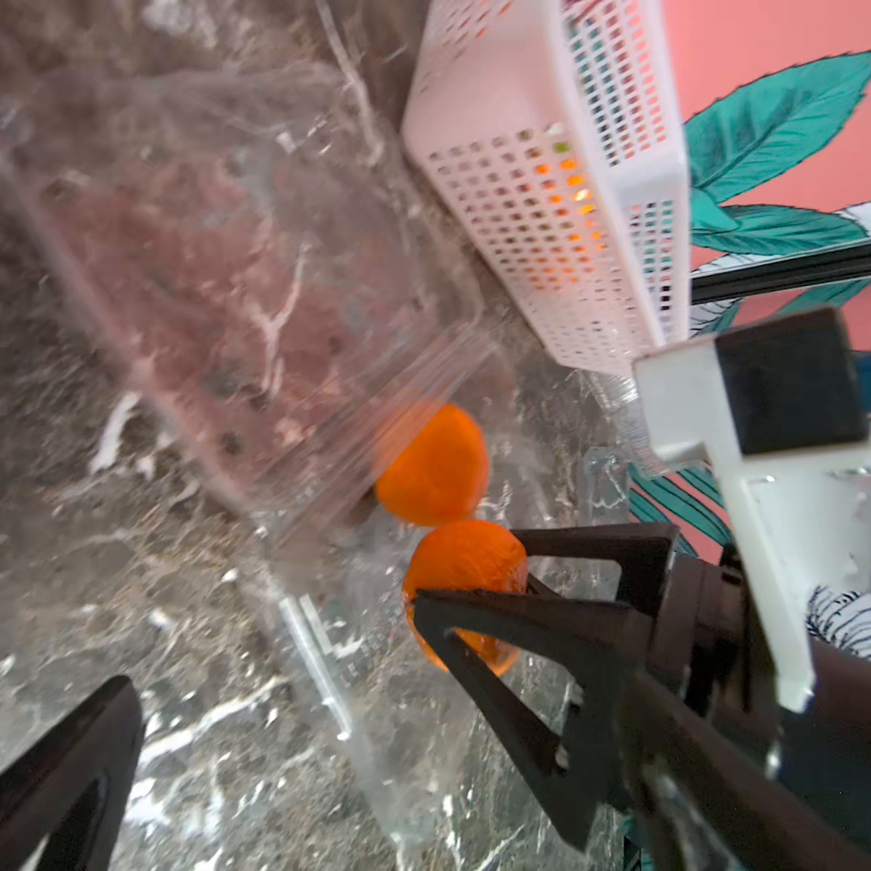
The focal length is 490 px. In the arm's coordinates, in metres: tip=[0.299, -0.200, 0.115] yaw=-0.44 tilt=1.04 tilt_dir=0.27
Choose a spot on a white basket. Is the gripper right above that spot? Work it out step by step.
White basket: at (543, 119)
Where the gripper would land: (125, 616)
Offset right in the picture ≈ 0.132 m
Offset up in the picture ≈ 0.196 m
Picture right, in the arm's axes = (cos(yaw), sin(yaw)) = (cos(-0.44), sin(-0.44)) = (0.905, -0.426)
Picture up, in the arm's axes = (-sin(yaw), cos(yaw)) = (0.426, 0.905)
Move = offset right × picture right + offset up × picture up = 0.132 × (0.905, -0.426) + 0.196 × (0.426, 0.905) = (0.203, 0.121) m
Target = tip + move = (0.299, -0.200) + (0.203, 0.121) = (0.502, -0.079) m
Length of the move = √(0.203² + 0.121²) = 0.236 m
Lined up (within 0.02 m)? 0.236 ≥ 0.02, so no
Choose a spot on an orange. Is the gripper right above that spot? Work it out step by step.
Orange: at (432, 488)
Where the gripper would land: (125, 616)
Offset right in the picture ≈ 0.112 m
Offset up in the picture ≈ 0.038 m
Picture right, in the arm's axes = (cos(yaw), sin(yaw)) = (cos(-0.44), sin(-0.44)) = (0.905, -0.426)
Picture up, in the arm's axes = (-sin(yaw), cos(yaw)) = (0.426, 0.905)
Move = offset right × picture right + offset up × picture up = 0.112 × (0.905, -0.426) + 0.038 × (0.426, 0.905) = (0.118, -0.013) m
Target = tip + move = (0.299, -0.200) + (0.118, -0.013) = (0.417, -0.213) m
Length of the move = √(0.118² + (-0.013)²) = 0.119 m
Lined up (within 0.02 m)? 0.119 ≥ 0.02, so no
